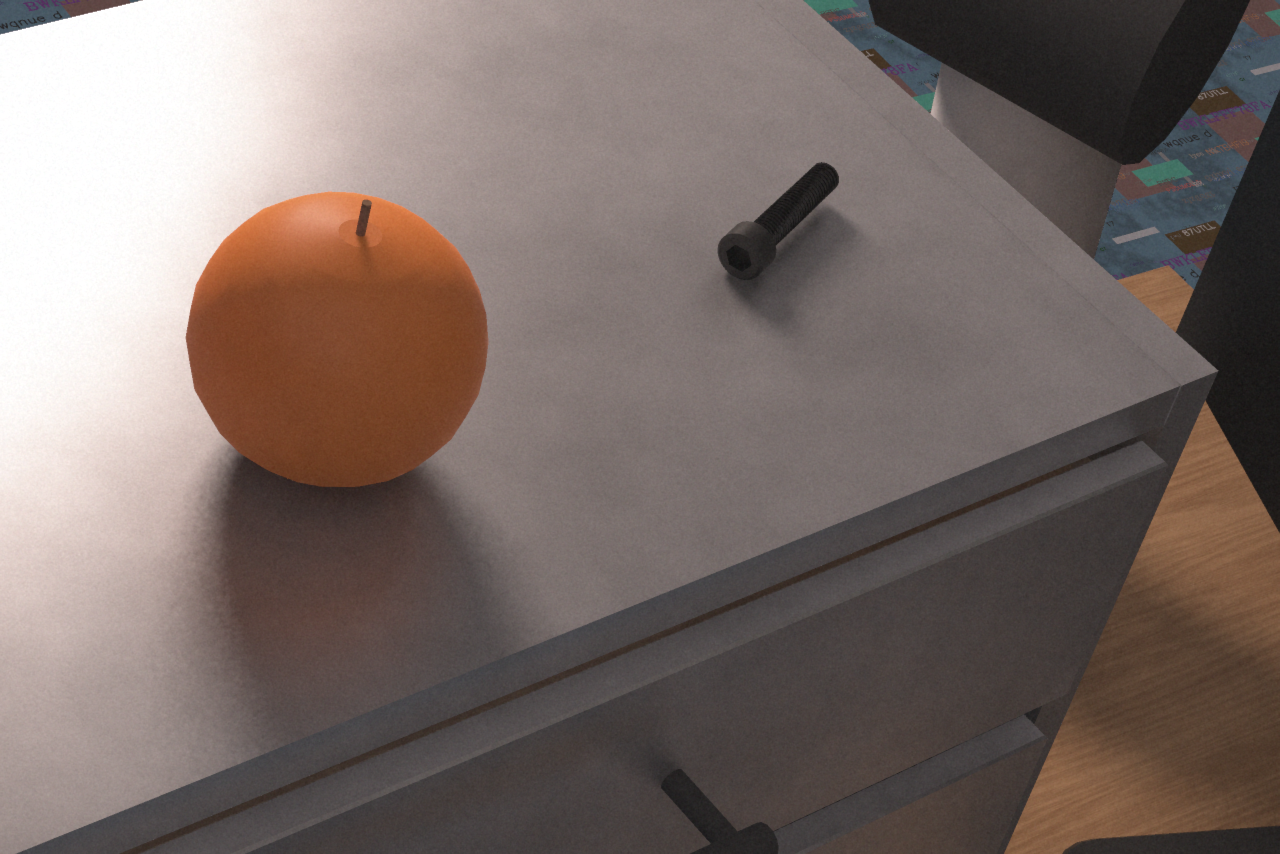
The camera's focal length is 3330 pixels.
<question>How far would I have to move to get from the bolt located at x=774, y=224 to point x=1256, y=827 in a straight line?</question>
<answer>522 millimetres</answer>
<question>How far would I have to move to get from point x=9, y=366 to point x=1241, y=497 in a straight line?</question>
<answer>830 millimetres</answer>
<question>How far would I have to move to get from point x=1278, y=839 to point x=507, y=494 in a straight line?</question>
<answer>611 millimetres</answer>
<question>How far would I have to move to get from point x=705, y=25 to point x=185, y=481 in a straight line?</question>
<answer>293 millimetres</answer>
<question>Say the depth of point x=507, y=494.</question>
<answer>900 millimetres</answer>
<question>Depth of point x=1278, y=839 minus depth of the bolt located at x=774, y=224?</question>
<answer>410 millimetres</answer>
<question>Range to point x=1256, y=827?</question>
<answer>1410 millimetres</answer>
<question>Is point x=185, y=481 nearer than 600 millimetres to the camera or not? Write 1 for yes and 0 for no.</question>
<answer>0</answer>
